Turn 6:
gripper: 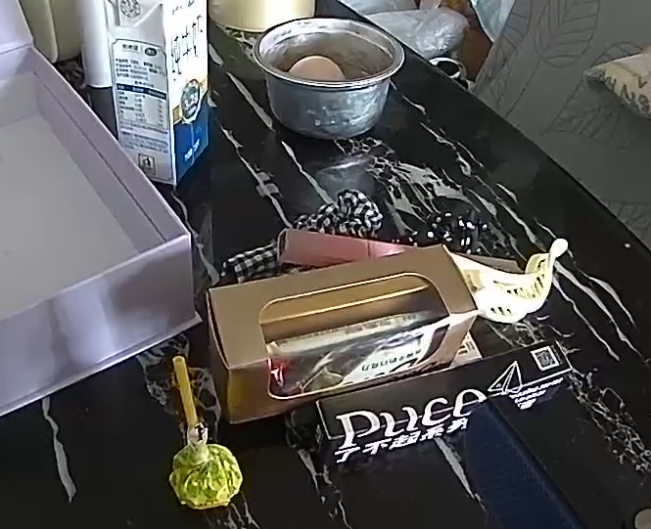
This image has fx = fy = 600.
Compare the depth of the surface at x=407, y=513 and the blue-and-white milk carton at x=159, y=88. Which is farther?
The blue-and-white milk carton at x=159, y=88
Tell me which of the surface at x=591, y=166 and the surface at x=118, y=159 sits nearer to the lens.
The surface at x=118, y=159
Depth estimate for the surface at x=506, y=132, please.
Approximately 43.4 centimetres
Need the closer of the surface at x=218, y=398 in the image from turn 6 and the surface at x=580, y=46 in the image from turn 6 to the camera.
The surface at x=218, y=398 in the image from turn 6
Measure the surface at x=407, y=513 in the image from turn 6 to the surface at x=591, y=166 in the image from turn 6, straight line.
Approximately 42.2 centimetres
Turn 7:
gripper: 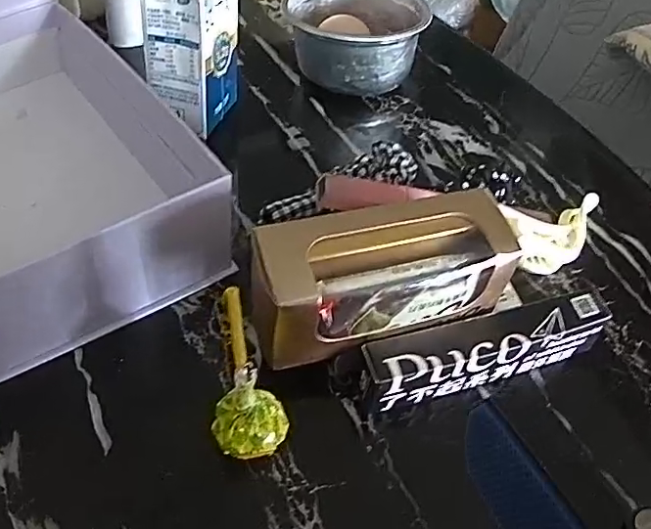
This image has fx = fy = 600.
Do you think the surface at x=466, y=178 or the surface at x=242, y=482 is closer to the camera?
The surface at x=242, y=482
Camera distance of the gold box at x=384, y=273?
Approximately 21.5 centimetres
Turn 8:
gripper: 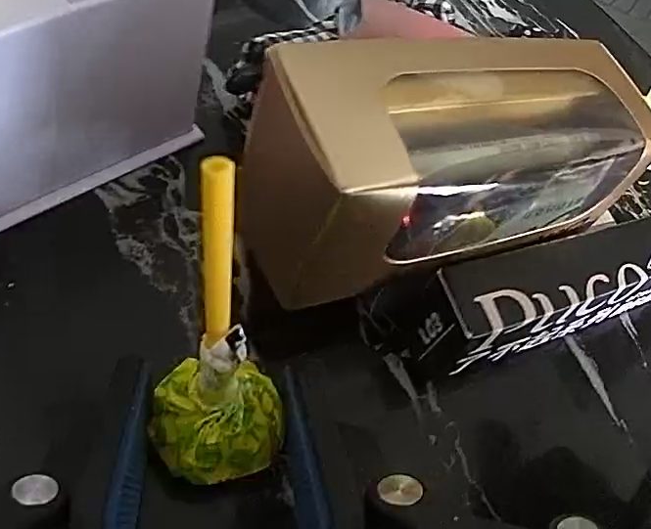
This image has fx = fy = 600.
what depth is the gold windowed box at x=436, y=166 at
Approximately 10.7 centimetres
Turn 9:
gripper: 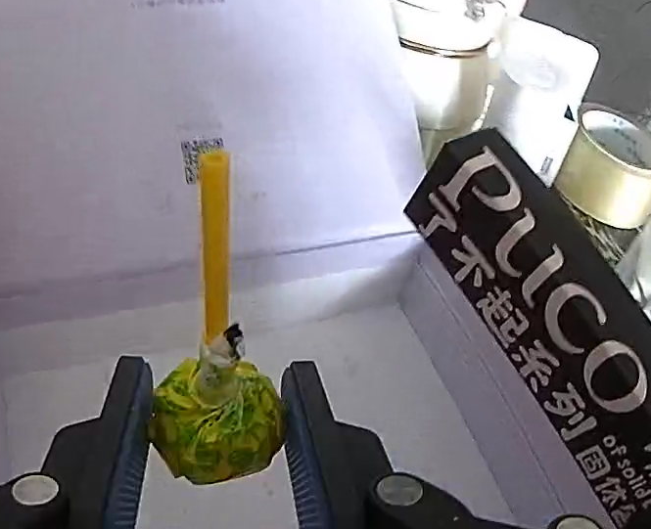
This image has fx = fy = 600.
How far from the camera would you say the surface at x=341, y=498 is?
Approximately 8.5 centimetres
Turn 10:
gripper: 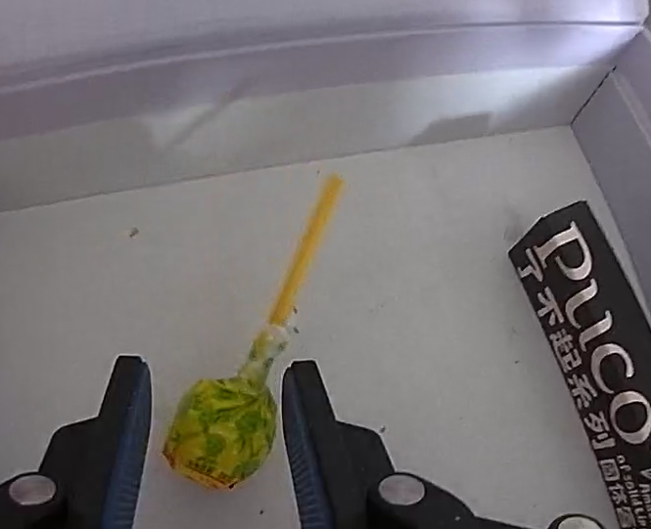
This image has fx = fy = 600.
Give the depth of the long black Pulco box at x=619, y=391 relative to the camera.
Approximately 15.0 centimetres
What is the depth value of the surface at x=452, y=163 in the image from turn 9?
Approximately 13.2 centimetres
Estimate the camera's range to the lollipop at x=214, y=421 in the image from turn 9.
Approximately 10.8 centimetres
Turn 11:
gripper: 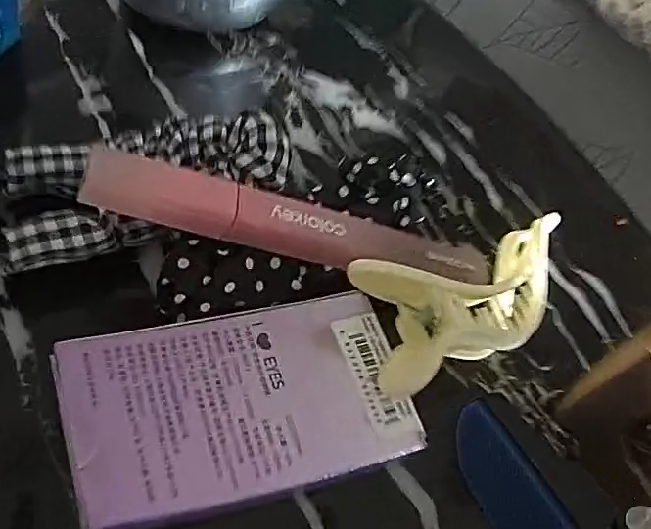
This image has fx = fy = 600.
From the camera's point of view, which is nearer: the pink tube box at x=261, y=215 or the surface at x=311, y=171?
The pink tube box at x=261, y=215
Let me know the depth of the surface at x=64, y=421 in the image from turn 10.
Approximately 14.5 centimetres
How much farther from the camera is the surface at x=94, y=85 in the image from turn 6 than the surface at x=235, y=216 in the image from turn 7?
11.5 centimetres
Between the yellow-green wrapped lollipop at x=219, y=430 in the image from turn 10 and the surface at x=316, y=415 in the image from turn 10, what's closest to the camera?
The surface at x=316, y=415 in the image from turn 10
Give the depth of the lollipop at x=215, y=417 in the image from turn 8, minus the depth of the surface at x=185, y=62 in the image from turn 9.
-14.5 centimetres
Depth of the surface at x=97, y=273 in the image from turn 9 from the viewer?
Approximately 23.7 centimetres
